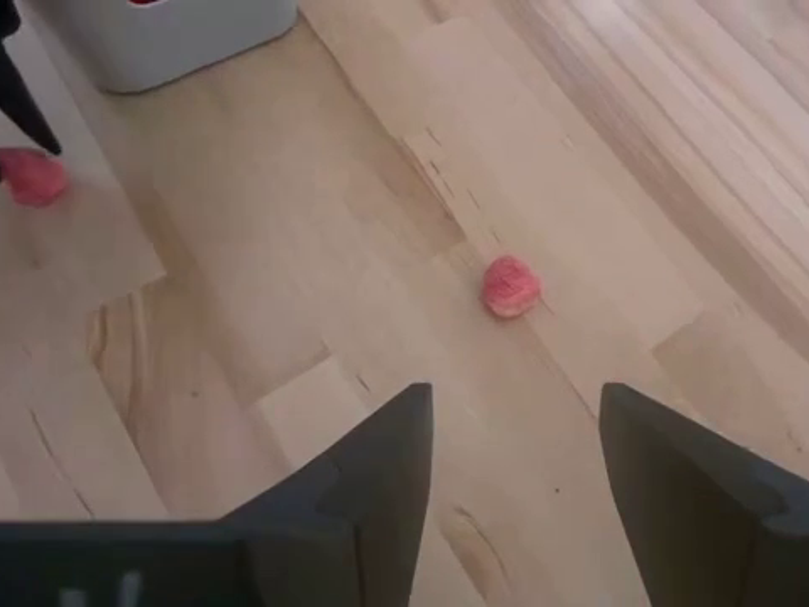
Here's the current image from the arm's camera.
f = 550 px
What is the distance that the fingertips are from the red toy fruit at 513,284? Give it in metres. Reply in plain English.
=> I'd put it at 0.165 m.
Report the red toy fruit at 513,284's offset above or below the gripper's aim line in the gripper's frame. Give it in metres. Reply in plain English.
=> Move the gripper 0.029 m down.
